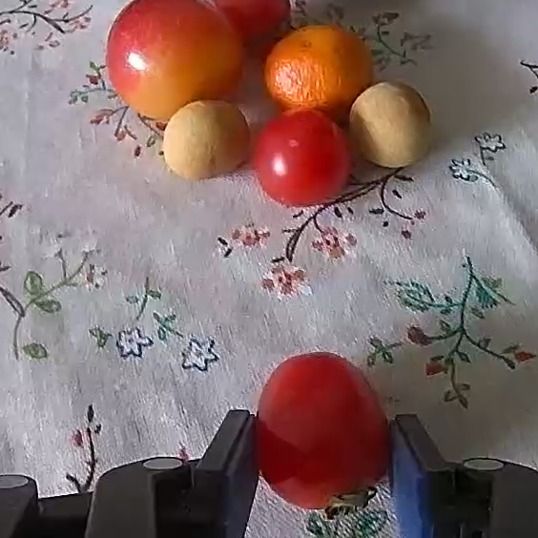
Ranking the objects by how close they appear to the image's bottom edge, closest first, does the small red tomato at (320, 425) rank above the tan fruit at (210, 133)? Answer: yes
If a text caption were centered exactly between the small red tomato at (320, 425) and the tan fruit at (210, 133), on which side of the caption would the tan fruit at (210, 133) be: right or left? Answer: left
Suppose the picture is mirrored top-to-bottom. Is the tan fruit at (210, 133) then to the left or right of the small red tomato at (320, 425)? Answer: left
